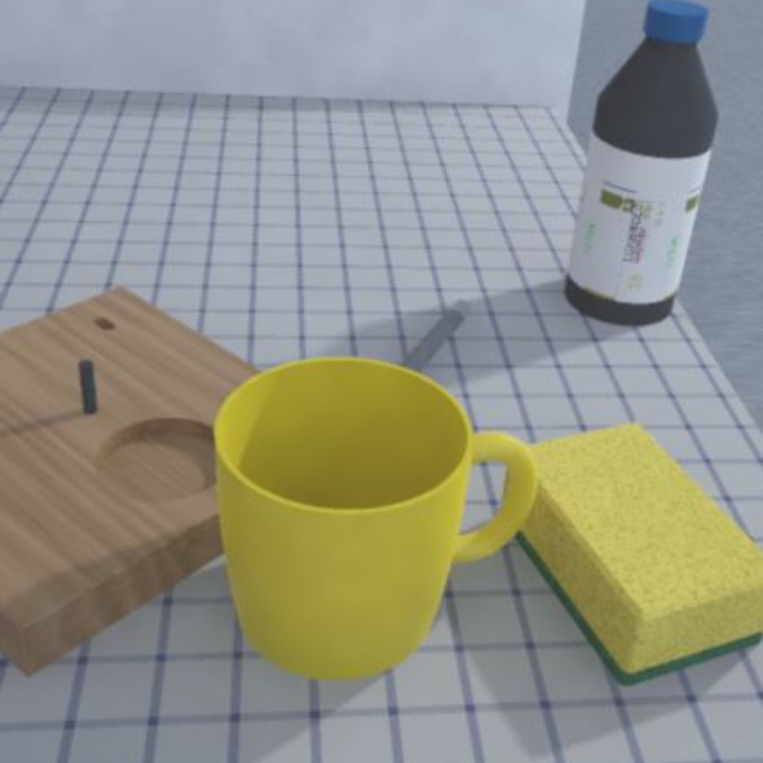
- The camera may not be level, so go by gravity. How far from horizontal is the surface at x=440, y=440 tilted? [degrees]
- 89 degrees.
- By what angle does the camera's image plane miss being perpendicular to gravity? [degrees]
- 56 degrees.
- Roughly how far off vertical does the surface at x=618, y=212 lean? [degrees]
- 0 degrees.
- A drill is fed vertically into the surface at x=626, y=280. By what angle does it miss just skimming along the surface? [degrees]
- 0 degrees.
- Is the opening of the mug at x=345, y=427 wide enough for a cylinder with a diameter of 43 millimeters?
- Yep.
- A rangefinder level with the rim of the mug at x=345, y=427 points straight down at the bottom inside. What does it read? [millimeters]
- 76 millimeters.
